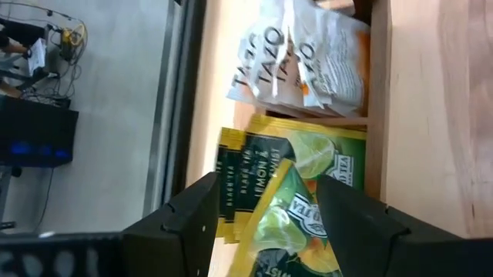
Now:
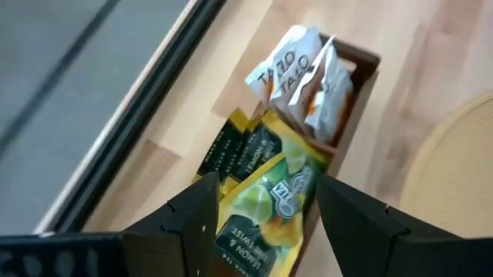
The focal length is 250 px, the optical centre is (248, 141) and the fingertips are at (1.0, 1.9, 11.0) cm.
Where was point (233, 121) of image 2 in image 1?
[226, 144]
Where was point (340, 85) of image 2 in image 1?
[337, 32]
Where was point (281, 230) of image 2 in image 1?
[327, 252]
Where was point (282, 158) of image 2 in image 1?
[289, 166]
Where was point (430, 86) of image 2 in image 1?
out of view
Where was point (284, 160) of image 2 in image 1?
[293, 167]
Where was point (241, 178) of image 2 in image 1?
[252, 207]
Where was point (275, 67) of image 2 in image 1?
[245, 60]
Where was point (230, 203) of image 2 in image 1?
[251, 240]
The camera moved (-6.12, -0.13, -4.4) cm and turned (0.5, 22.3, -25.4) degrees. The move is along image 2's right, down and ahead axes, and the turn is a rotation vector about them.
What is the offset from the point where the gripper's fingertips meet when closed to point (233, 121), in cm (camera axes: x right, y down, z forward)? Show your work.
Same point in image 1: (226, 144)
Lens distortion: small
Without the rotation = (226, 144) rotated by (-0.5, -22.3, 25.4) degrees = (123, 113)
Parallax in x = 123 - 233 = -110 px
Pixels from centre = 123 - 248 = -125 px
Depth = (focal length * move right - pixels from centre * move ahead) / parallax = (250 * (-6.12) - (-125) * (-4.4)) / (-110) = (-1530 - 550) / (-110) = -2080 / (-110) = 18.9 cm
Right of the camera = (x - centre x) * depth / focal length = (233 - 248) * 18.9 / 250 = -1.1 cm
Down from the camera = (y - centre y) * depth / focal length = (121 - 141) * 18.9 / 250 = -1.5 cm
From the fingertips = (right, down, depth) - fingertips = (-1.1, -1.5, 18.9) - (1.0, 1.9, 11.0) = (-2.1, -3.4, 7.9) cm
Would the fingertips close on that exact spot? no
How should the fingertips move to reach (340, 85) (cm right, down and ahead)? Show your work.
Same point in image 1: (337, 32)
Lens distortion: small
Without the rotation = (337, 32) rotated by (-0.5, -22.3, 25.4) degrees = (273, 68)
Parallax in x = 273 - 340 = -67 px
Pixels from centre = 273 - 248 = 25 px
Depth = (focal length * move right - pixels from centre * move ahead) / parallax = (250 * (-6.12) - 25 * (-4.4)) / (-67) = (-1530 - (-110)) / (-67) = -1420 / (-67) = 21.2 cm
Right of the camera = (x - centre x) * depth / focal length = (340 - 248) * 21.2 / 250 = 7.8 cm
Down from the camera = (y - centre y) * depth / focal length = (85 - 141) * 21.2 / 250 = -4.7 cm
From the fingertips = (right, down, depth) - fingertips = (7.8, -4.7, 21.2) - (1.0, 1.9, 11.0) = (6.8, -6.6, 10.2) cm
Would the fingertips close on that exact spot? no
